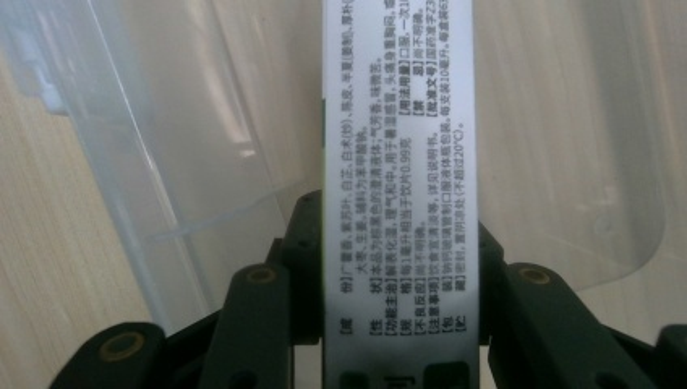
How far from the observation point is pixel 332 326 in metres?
0.066

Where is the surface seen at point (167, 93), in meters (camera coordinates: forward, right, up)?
(0.165, -0.083, 0.048)

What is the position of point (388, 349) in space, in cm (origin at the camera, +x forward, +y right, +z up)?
(6.7, 0.9, -3.0)

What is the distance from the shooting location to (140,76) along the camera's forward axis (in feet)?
0.539

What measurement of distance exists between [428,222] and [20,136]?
0.203m

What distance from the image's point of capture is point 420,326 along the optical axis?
0.221ft

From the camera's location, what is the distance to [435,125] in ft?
0.221

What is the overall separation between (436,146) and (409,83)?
13mm

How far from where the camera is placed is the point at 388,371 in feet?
0.221

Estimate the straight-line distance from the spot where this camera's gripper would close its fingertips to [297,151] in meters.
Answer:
0.070

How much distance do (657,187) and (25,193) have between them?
0.311 meters

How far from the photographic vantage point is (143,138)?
16.9cm

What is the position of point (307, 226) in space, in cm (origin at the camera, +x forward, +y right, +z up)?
(8.9, -0.9, -0.8)

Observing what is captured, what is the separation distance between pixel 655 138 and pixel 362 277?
0.181 metres

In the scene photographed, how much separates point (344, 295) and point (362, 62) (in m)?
0.044

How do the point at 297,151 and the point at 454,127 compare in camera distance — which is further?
the point at 297,151

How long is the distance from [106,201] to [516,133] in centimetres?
20.3

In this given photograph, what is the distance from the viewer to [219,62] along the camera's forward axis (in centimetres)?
16.3

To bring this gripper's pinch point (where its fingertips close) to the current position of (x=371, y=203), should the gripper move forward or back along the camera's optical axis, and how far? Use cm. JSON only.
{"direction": "back", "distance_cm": 4.6}

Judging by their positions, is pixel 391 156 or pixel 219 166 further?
pixel 219 166

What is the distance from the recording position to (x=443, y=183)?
0.068m

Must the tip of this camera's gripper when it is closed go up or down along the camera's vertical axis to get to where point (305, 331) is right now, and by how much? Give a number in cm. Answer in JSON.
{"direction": "down", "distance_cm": 2.4}

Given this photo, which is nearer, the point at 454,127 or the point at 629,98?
the point at 454,127

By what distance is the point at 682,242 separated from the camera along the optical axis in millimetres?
175

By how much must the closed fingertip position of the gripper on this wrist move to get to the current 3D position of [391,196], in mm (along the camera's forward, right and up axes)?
(-45, 0, 6)
